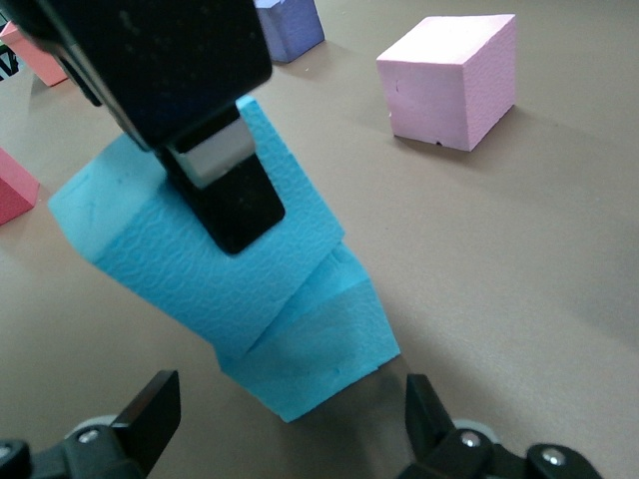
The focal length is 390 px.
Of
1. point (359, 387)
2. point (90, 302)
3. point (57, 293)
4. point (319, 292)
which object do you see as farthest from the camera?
point (57, 293)

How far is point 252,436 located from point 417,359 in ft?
0.277

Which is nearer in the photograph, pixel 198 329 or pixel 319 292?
pixel 198 329

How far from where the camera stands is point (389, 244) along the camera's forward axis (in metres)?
0.228

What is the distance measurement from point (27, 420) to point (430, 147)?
31.0cm

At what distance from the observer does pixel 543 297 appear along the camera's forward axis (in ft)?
0.582

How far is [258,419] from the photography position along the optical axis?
18.3cm

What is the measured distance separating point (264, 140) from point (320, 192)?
174 millimetres

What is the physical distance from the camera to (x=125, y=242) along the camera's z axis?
0.099 meters

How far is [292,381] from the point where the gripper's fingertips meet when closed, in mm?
2

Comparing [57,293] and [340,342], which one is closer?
[340,342]

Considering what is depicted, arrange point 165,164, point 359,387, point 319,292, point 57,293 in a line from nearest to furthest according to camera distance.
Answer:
1. point 165,164
2. point 319,292
3. point 359,387
4. point 57,293

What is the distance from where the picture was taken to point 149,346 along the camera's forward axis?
0.235 m

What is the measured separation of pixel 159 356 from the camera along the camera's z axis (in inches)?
8.95

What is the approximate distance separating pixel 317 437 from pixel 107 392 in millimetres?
133

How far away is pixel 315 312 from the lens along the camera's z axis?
14.4 centimetres

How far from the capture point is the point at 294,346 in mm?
150

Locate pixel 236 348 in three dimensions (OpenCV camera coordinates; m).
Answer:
(-0.030, 0.038, 0.136)

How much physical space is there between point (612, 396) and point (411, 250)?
0.110 m

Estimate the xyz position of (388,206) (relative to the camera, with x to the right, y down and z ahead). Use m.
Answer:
(0.043, -0.023, 0.251)

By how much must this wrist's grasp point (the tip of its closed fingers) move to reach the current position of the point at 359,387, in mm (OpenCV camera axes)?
(28, 8, 14)

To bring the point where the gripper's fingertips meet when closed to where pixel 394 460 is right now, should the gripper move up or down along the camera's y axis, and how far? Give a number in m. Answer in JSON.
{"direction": "down", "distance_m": 0.028}

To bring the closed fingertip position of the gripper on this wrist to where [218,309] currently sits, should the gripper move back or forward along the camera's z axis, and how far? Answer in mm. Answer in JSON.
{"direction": "back", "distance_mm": 40}

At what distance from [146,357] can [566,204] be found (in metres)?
0.255

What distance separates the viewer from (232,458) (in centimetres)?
17.4

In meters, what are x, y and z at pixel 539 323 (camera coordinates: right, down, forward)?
(0.097, 0.037, 0.170)

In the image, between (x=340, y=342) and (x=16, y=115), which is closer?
(x=340, y=342)
